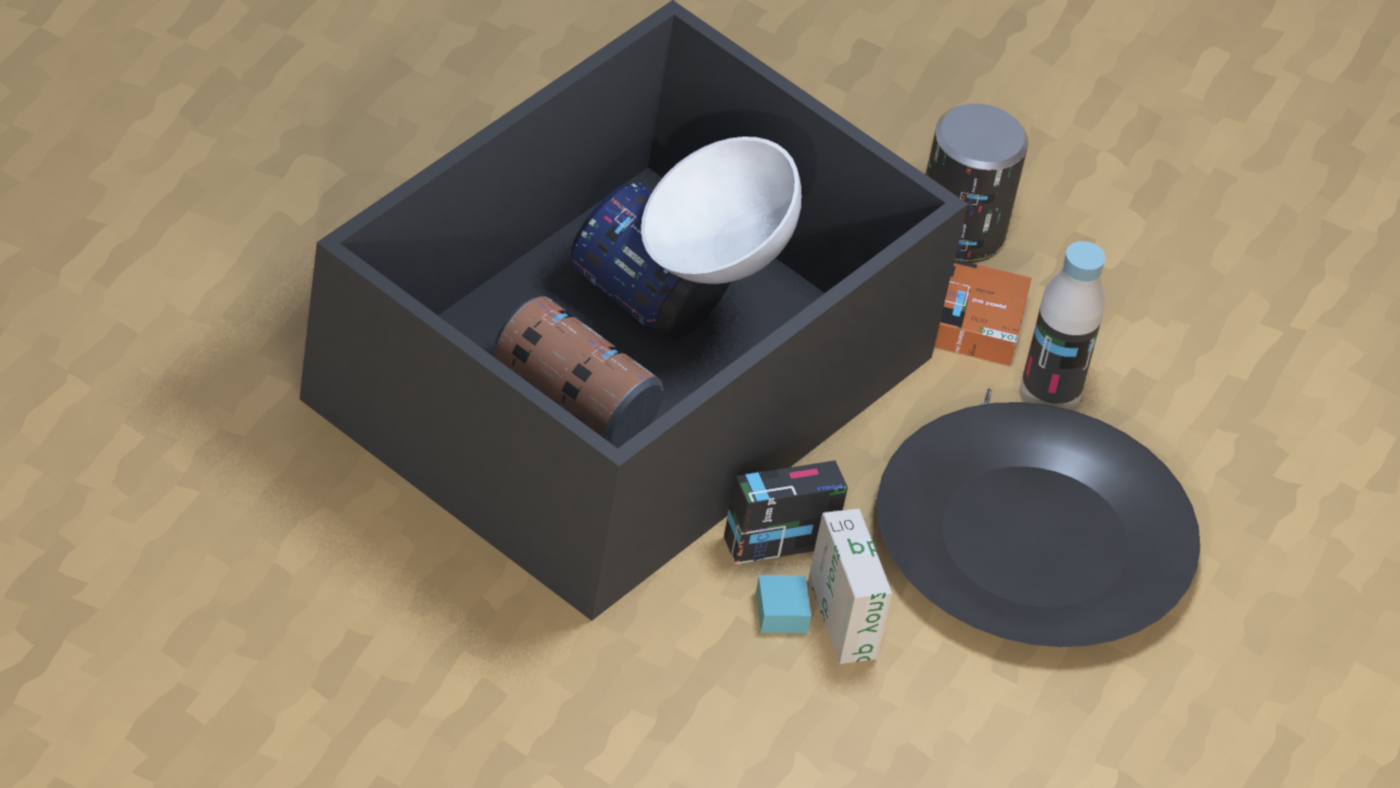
The distance between the lens and the point at <807, 193> is 412cm.
The box at <849, 586> sits 387cm from the camera.
The distance from the plate at <1038, 524> to the bottle at <1066, 330> is 15cm.
The distance from the camera to the point at <858, 239> comes out to 411cm.
The Euclidean distance from the box at <849, 586> to the point at <725, 491> measures 15cm.
Relative to the camera, the point at <745, 521> sits at a depth of 393cm.
